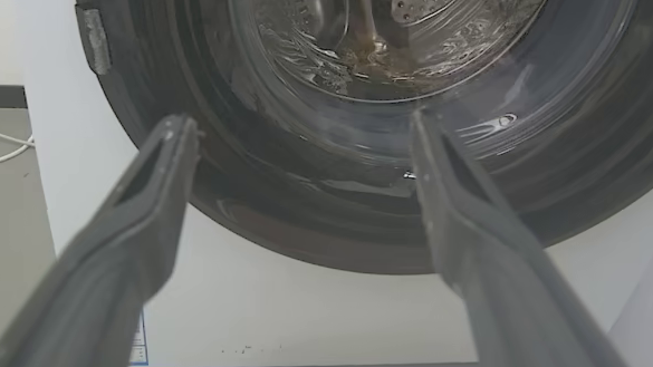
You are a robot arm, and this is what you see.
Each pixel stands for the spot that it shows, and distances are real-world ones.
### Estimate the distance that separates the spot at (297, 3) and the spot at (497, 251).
395 mm

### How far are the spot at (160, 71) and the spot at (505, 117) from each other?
293 mm

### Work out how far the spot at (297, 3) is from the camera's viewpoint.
436 mm

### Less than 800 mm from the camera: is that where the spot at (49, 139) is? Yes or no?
yes

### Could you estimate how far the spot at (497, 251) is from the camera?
77 mm

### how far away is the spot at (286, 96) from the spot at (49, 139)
197 mm

